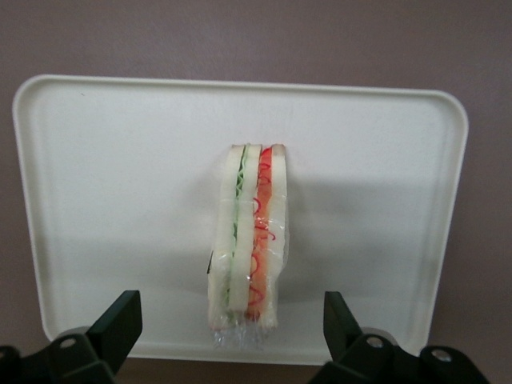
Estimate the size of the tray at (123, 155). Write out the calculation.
Actual size ≈ 38.7 cm
Edges: (27, 213), (448, 230)
Apparent size = sqrt((448 - 27)^2 + (230 - 213)^2) = 421 px
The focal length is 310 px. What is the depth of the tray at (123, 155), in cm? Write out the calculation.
Depth = focal length * actual size / apparent size = 310 * 38.7 / 421 = 28.5 cm
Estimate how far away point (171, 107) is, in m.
0.265
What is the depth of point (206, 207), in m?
0.284
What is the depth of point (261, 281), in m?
0.202
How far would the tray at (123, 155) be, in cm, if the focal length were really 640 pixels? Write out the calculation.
Depth = focal length * actual size / apparent size = 640 * 38.7 / 421 = 58.8 cm
